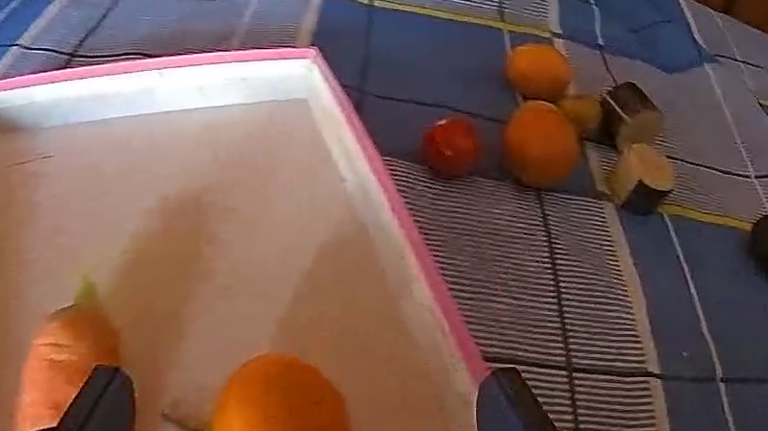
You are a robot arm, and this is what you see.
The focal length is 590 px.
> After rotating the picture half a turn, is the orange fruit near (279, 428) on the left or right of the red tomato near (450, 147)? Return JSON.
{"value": "right"}
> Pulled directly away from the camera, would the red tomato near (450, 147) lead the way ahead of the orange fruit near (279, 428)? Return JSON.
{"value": "yes"}
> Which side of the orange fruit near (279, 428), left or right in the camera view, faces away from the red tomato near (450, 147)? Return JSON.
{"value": "left"}
